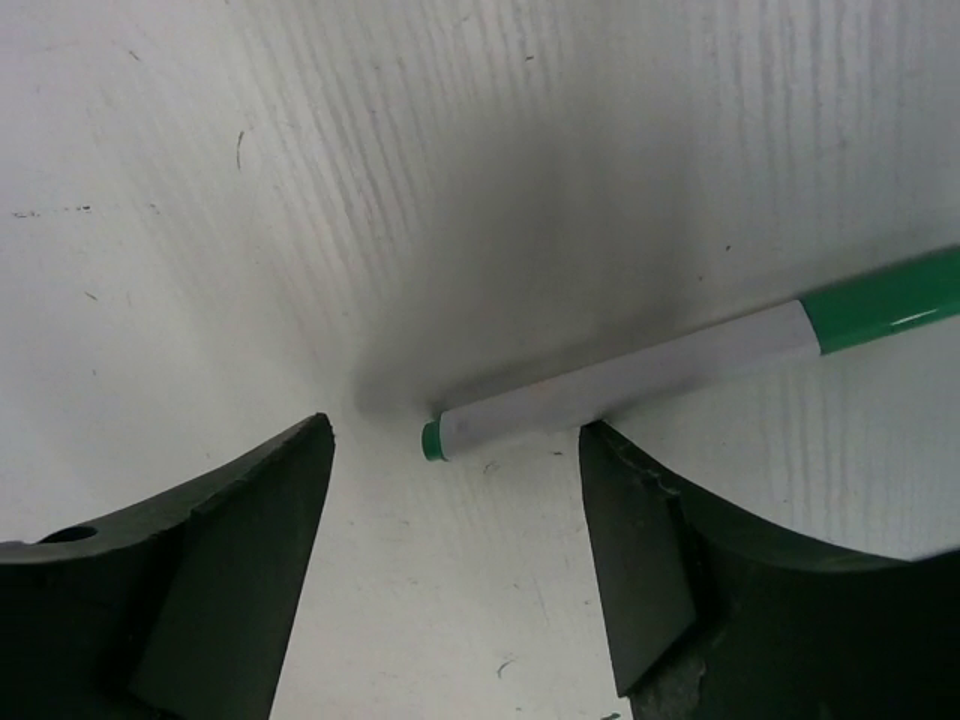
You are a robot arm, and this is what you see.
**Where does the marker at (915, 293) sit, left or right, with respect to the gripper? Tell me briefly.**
Right, as far as I can tell.

